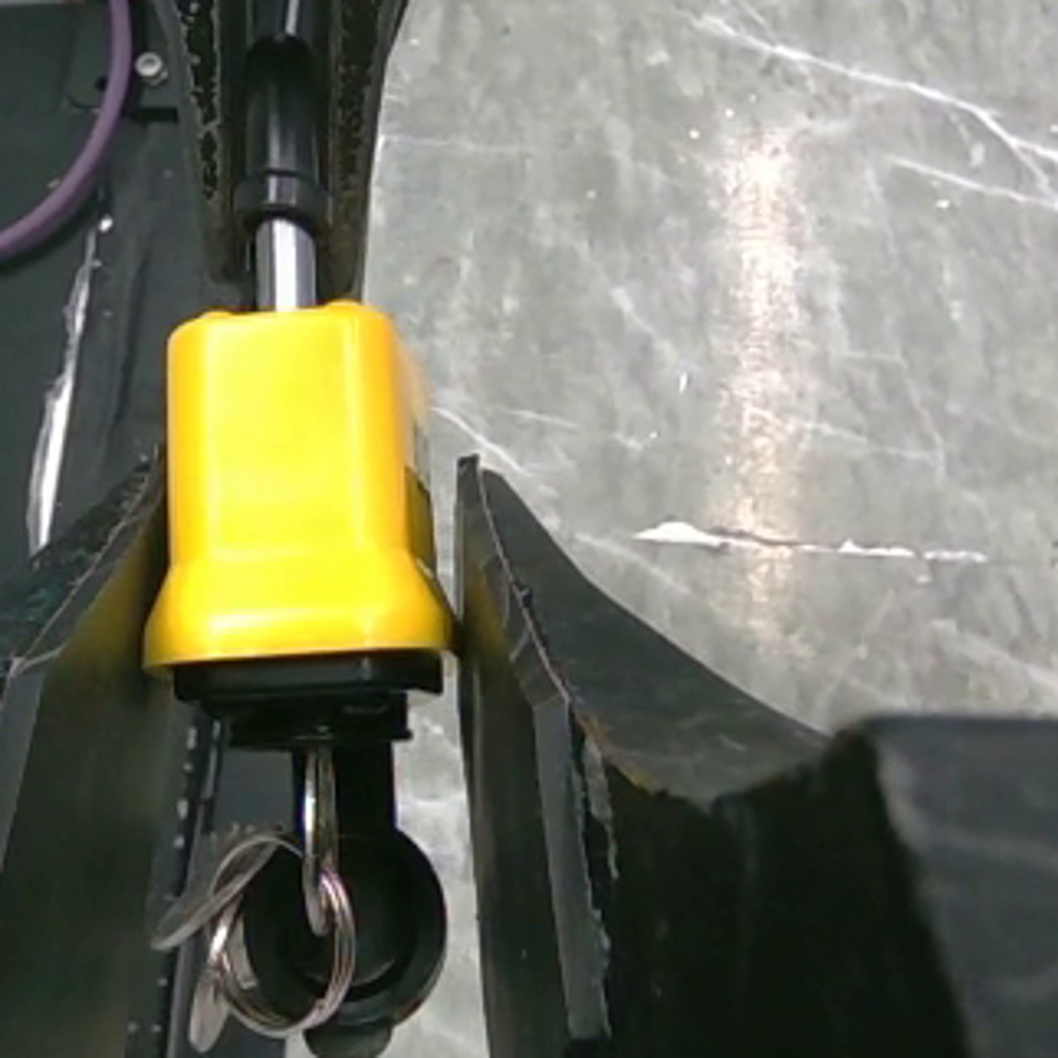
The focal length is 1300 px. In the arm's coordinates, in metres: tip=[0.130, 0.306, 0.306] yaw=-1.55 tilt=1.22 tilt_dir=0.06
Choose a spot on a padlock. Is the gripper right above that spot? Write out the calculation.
Padlock: at (297, 474)
Where the gripper would land: (315, 498)
Error right in the image ≈ 0.004 m
Error up in the image ≈ -0.004 m
Image right, in the arm's axes = (cos(yaw), sin(yaw)) = (cos(-1.55), sin(-1.55)) = (0.021, -1.000)
Image up, in the arm's axes = (-sin(yaw), cos(yaw)) = (1.000, 0.021)
Move = error right * image right + error up * image up = 0.004 * (0.021, -1.000) + (-0.004) * (1.000, 0.021) = (-0.004, -0.004) m
Goal = tip + move = (0.130, 0.306) + (-0.004, -0.004) = (0.126, 0.302) m
Length of the move = sqrt((-0.004)^2 + (-0.004)^2) = 0.006 m
Lined up (within 0.02 m)? 0.006 < 0.02, so yes
